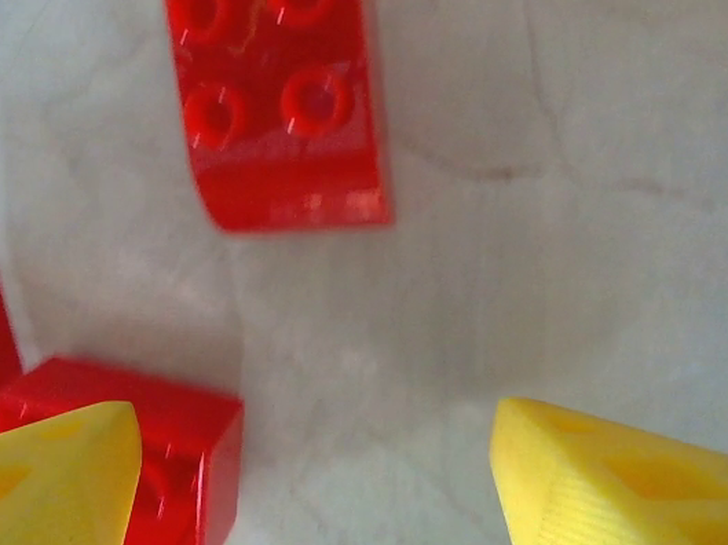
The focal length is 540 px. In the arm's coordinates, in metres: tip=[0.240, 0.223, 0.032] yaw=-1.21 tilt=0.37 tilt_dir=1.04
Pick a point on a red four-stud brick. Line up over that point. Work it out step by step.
Red four-stud brick: at (285, 86)
Spot straight below the gripper: (336, 375)
Offset right in the image ≈ -0.002 m
Offset up in the image ≈ 0.056 m
Image right, in the arm's axes = (cos(yaw), sin(yaw)) = (cos(-1.21), sin(-1.21)) = (0.353, -0.936)
Image up, in the arm's axes = (-sin(yaw), cos(yaw)) = (0.936, 0.353)
Move = offset right * image right + offset up * image up = -0.002 * (0.353, -0.936) + 0.056 * (0.936, 0.353) = (0.052, 0.022) m
Target = tip + move = (0.240, 0.223) + (0.052, 0.022) = (0.292, 0.245) m
Length of the move = sqrt(0.052^2 + 0.022^2) = 0.056 m
Already lined up (within 0.02 m)? 0.056 >= 0.02, so no
